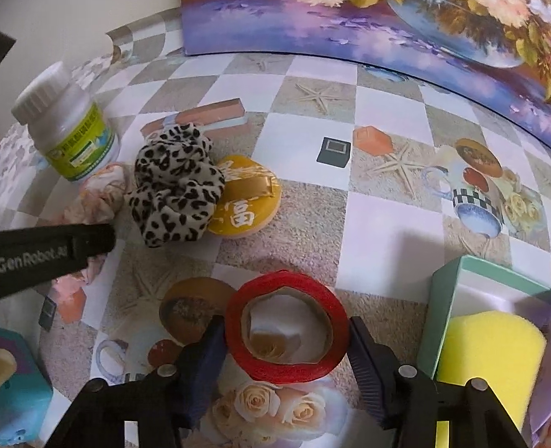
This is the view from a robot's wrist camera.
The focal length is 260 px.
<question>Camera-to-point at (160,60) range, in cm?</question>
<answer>Roughly 27.2 centimeters.</answer>
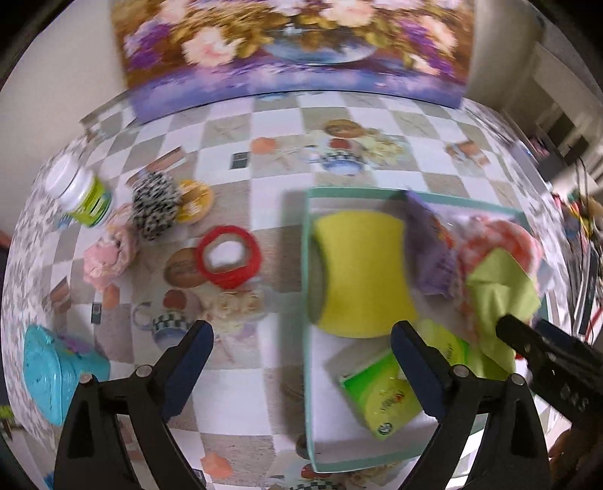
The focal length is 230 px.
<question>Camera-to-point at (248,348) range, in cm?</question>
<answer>Roughly 17.7 centimeters.</answer>
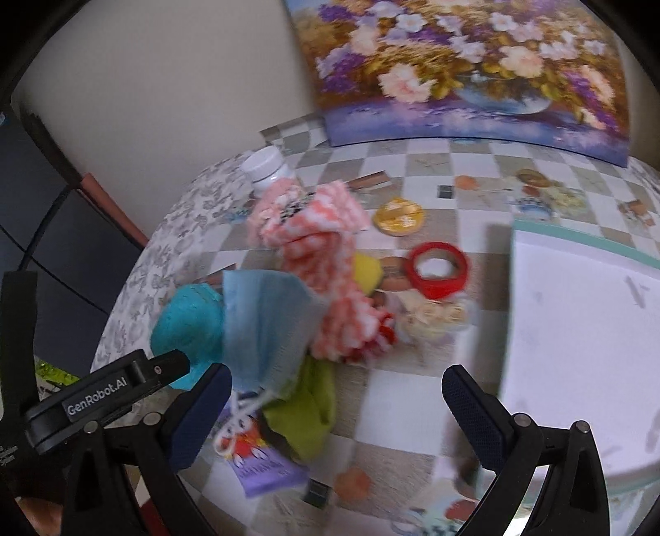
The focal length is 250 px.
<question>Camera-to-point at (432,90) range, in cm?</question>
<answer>Roughly 27.6 centimeters.</answer>
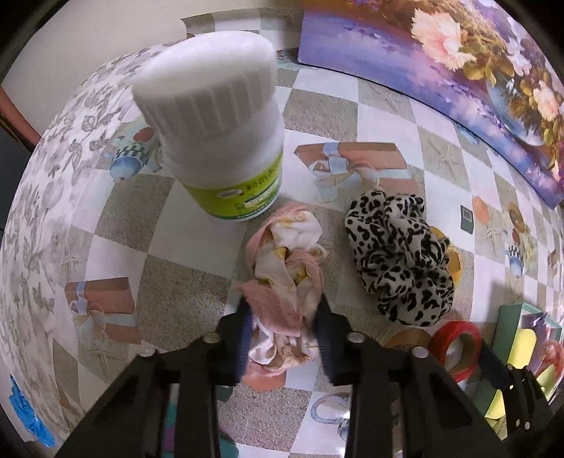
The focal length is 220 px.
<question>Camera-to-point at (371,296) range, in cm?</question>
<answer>Roughly 13.1 centimeters.</answer>
